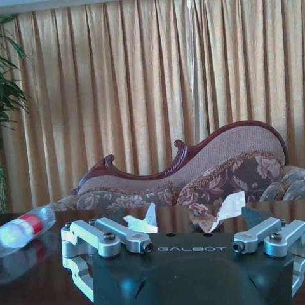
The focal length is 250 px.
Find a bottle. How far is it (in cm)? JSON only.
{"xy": [12, 234], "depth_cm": 51.3}
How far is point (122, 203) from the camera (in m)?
1.708
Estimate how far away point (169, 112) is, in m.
2.445
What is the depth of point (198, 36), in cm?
237.2
